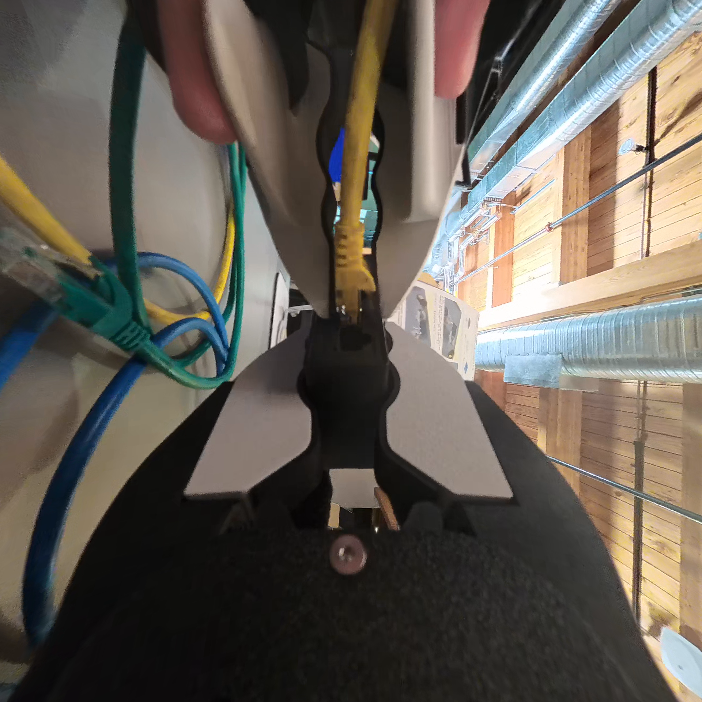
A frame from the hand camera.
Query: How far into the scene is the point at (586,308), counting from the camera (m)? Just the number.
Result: 2.618
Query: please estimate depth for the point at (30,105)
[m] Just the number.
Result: 0.078
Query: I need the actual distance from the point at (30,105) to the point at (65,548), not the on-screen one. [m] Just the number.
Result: 0.135
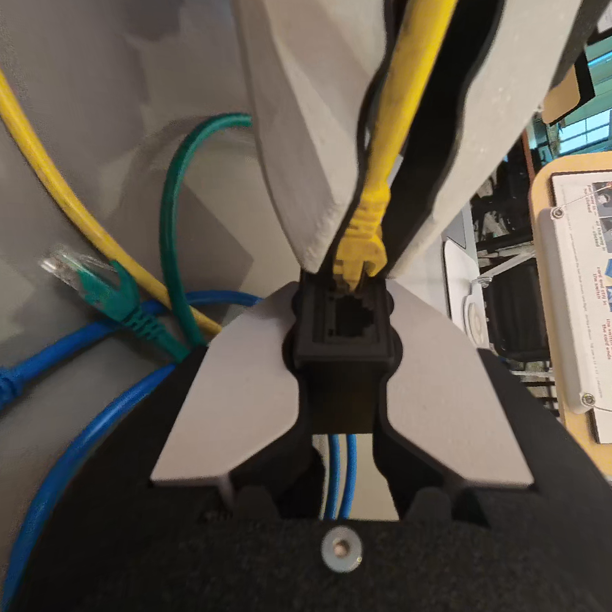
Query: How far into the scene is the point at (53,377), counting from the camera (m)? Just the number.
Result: 0.123
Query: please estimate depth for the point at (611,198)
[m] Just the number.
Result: 0.334
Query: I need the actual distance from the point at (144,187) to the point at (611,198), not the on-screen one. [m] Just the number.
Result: 0.442
